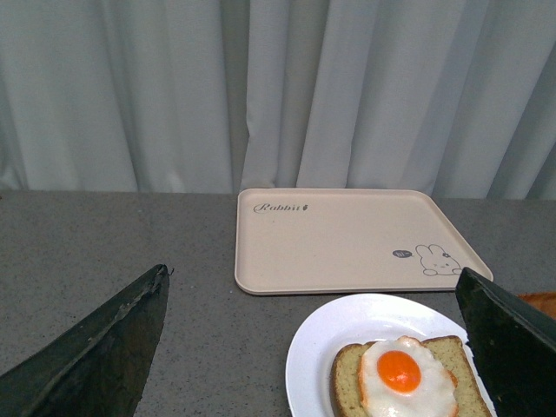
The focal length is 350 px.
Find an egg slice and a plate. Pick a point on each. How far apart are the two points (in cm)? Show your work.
Egg slice: at (408, 382), depth: about 31.2 cm
Plate: at (321, 355), depth: about 36.8 cm
Offset across the image: about 7.2 cm
Depth offset = 36.8 - 31.2 = 5.6 cm
Distance = sqrt(offset across the image^2 + depth offset^2) = sqrt(7.2^2 + 5.6^2) = 9.1 cm
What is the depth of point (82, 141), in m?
0.604
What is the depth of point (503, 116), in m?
0.633
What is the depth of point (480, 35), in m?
0.570
